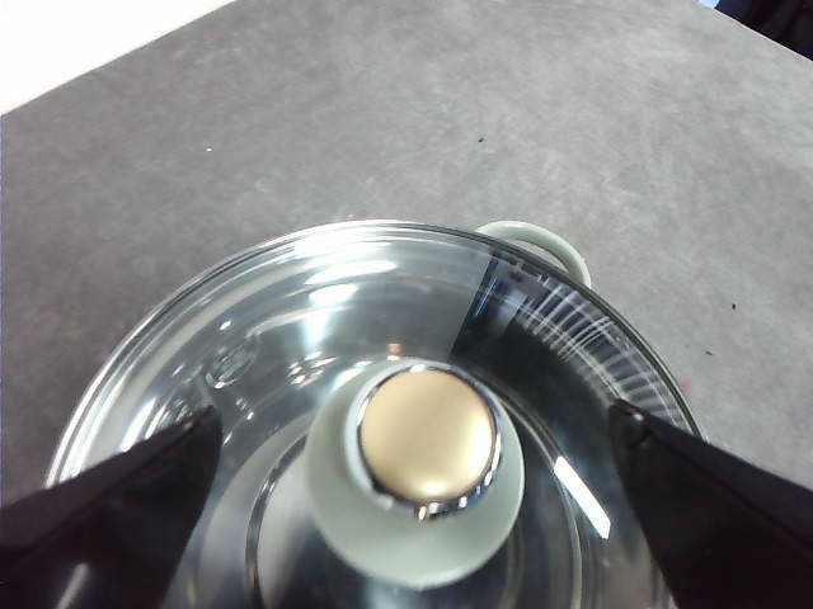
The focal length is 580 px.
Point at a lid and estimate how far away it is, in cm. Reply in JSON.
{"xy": [362, 326], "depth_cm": 28.3}
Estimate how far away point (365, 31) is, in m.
0.557
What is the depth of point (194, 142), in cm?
45.8
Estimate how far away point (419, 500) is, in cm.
15.7
